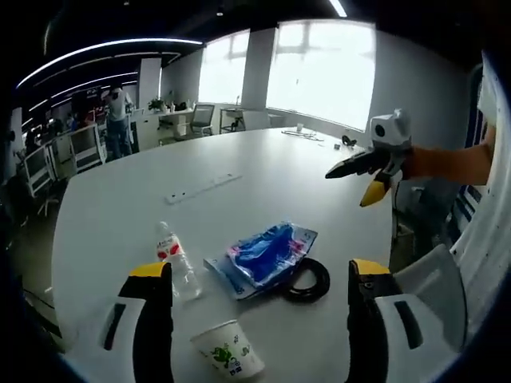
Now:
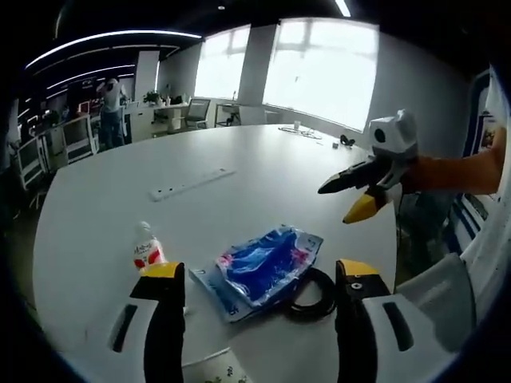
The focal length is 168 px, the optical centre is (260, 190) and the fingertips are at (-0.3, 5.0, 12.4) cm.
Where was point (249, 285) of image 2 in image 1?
[253, 269]
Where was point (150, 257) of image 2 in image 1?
[171, 249]
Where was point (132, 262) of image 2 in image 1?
[156, 254]
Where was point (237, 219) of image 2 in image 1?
[243, 217]
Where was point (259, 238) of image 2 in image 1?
[262, 233]
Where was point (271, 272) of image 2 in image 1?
[272, 259]
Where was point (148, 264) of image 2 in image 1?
[170, 255]
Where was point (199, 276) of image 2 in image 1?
[212, 264]
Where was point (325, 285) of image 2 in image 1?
[319, 272]
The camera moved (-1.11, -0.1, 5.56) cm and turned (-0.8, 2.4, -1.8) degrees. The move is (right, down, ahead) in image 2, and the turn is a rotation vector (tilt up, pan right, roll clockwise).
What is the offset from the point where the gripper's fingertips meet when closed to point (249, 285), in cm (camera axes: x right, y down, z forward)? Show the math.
Match in image 1: (253, 269)
Lens distortion: too large to triangulate
Depth by eye ≈ 19.3 cm
Right of the camera ≈ -1.4 cm
Down from the camera ≈ 12.3 cm
Offset = (right, down, depth) - fingertips = (-1.4, 12.3, 19.3) - (-0.3, 5.0, 12.4) = (-1.1, 7.3, 6.9) cm
Between the fingers? no
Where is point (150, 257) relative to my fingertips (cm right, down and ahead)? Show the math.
Match in image 1: (171, 249)
Lens distortion: too large to triangulate
Depth by eye ≈ 18.4 cm
Right of the camera ≈ -15.3 cm
Down from the camera ≈ 9.3 cm
Offset = (right, down, depth) - fingertips = (-15.3, 9.3, 18.4) - (-0.3, 5.0, 12.4) = (-15.0, 4.3, 6.0) cm
Between the fingers? no
